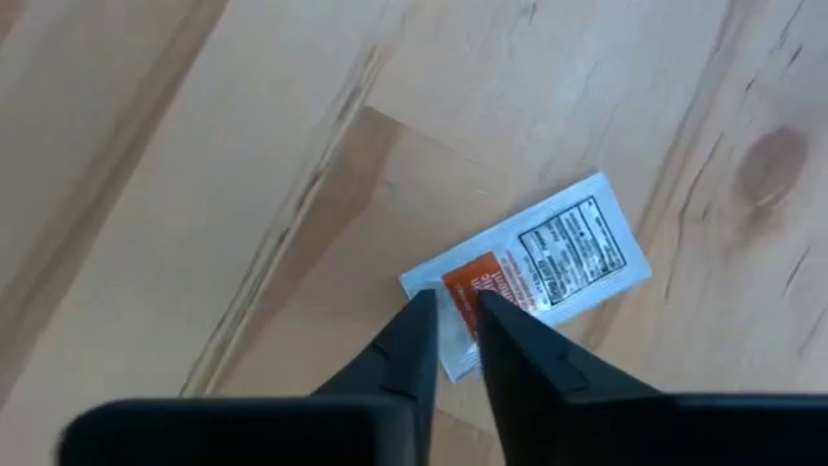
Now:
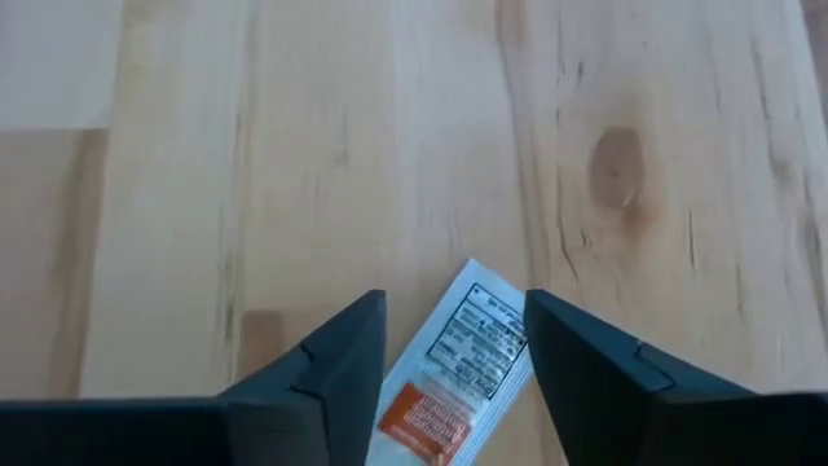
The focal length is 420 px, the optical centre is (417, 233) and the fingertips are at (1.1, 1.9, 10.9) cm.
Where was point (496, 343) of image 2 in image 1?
[584, 259]
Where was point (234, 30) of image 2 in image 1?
out of view
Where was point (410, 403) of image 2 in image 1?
[483, 272]
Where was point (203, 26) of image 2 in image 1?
out of view
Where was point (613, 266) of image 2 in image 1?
[716, 252]
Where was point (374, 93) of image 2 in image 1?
out of view
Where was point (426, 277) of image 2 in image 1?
[548, 170]
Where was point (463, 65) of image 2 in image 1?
out of view
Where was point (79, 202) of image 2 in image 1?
out of view
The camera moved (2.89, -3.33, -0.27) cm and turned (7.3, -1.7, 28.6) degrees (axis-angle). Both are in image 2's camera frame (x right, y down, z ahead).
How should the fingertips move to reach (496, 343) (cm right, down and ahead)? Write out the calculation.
Match in image 1: (584, 259)
Lens distortion: small
With the camera's turn undone = (584, 259) rotated by (-7.3, 1.7, -28.6) degrees = (604, 224)
Disparity in y = 224 - 343 = -119 px
Pixels from centre = 224 - 233 = -9 px
Depth = (focal length * move down - pixels from centre * move ahead) / disparity = (420 * (-3.33) - (-9) * (-0.27)) / (-119) = (-1398.6 - 2.43) / (-119) = -1401.03 / (-119) = 11.8 cm
Right of the camera = (x - centre x) * depth / focal length = (496 - 417) * 11.8 / 420 = 2.2 cm
Down from the camera = (y - centre y) * depth / focal length = (343 - 233) * 11.8 / 420 = 3.1 cm
Offset = (right, down, depth) - fingertips = (2.2, 3.1, 11.8) - (1.1, 1.9, 10.9) = (1.1, 1.2, 0.9) cm
Between the fingers? maybe
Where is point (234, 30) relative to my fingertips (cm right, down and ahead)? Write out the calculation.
Match in image 1: out of view, so can't triangulate
Depth by eye: about 13.5 cm
Right of the camera = (x - centre x) * depth / focal length = (234 - 417) * 13.5 / 420 = -5.9 cm
Down from the camera = (y - centre y) * depth / focal length = (30 - 233) * 13.5 / 420 = -6.5 cm
Offset = (right, down, depth) - fingertips = (-5.9, -6.5, 13.5) - (1.1, 1.9, 10.9) = (-7.0, -8.4, 2.6) cm
Between the fingers? no
